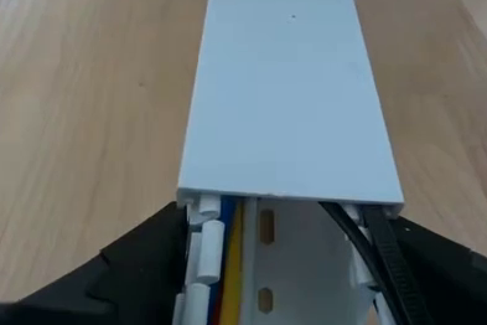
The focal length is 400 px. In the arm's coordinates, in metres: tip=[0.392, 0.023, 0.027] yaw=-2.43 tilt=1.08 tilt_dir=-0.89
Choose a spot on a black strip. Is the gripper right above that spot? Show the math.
Black strip: at (386, 277)
Spot straight below the gripper: (278, 220)
Gap right in the picture ≈ 0.017 m
Gap up in the picture ≈ -0.024 m
Picture right, in the arm's axes = (cos(yaw), sin(yaw)) = (cos(-2.43), sin(-2.43)) = (-0.757, -0.653)
Picture up, in the arm's axes = (-sin(yaw), cos(yaw)) = (0.653, -0.757)
Move = gap right × picture right + gap up × picture up = 0.017 × (-0.757, -0.653) + (-0.024) × (0.653, -0.757) = (-0.029, 0.007) m
Goal = tip + move = (0.392, 0.023) + (-0.029, 0.007) = (0.363, 0.030) m
Length of the move = √((-0.029)² + 0.007²) = 0.030 m
Lined up (within 0.02 m)? 0.030 ≥ 0.02, so no
